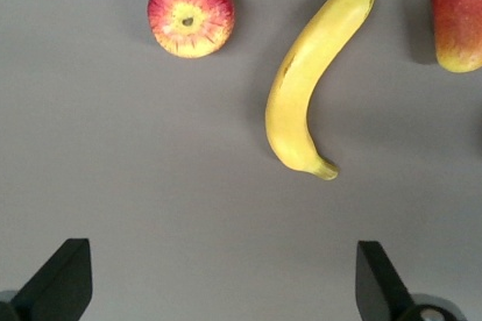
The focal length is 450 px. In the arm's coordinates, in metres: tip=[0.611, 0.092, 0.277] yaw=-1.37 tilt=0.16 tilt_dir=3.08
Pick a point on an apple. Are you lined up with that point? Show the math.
Apple: pixel (190, 7)
Spot straight below the gripper: (252, 89)
Offset right in the image ~ -0.045 m
Offset up in the image ~ 0.083 m
Image right, in the arm's axes = (cos(yaw), sin(yaw)) = (cos(-1.37), sin(-1.37)) = (0.199, -0.980)
Image up, in the arm's axes = (-sin(yaw), cos(yaw)) = (0.980, 0.199)
Move = offset right * image right + offset up * image up = -0.045 * (0.199, -0.980) + 0.083 * (0.980, 0.199) = (0.072, 0.061) m
Goal = tip + move = (0.611, 0.092) + (0.072, 0.061) = (0.683, 0.153) m
Distance to move = sqrt(0.072**2 + 0.061**2) = 0.094 m
Lined up (within 0.02 m)? 0.094 >= 0.02, so no
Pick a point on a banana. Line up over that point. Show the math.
Banana: pixel (345, 11)
Spot straight below the gripper: (252, 89)
Offset right in the image ~ 0.081 m
Offset up in the image ~ 0.076 m
Image right, in the arm's axes = (cos(yaw), sin(yaw)) = (cos(-1.37), sin(-1.37)) = (0.199, -0.980)
Image up, in the arm's axes = (-sin(yaw), cos(yaw)) = (0.980, 0.199)
Move = offset right * image right + offset up * image up = 0.081 * (0.199, -0.980) + 0.076 * (0.980, 0.199) = (0.091, -0.064) m
Goal = tip + move = (0.611, 0.092) + (0.091, -0.064) = (0.702, 0.028) m
Distance to move = sqrt(0.091**2 + (-0.064)**2) = 0.111 m
Lined up to begin with (within 0.02 m)? 0.111 >= 0.02, so no
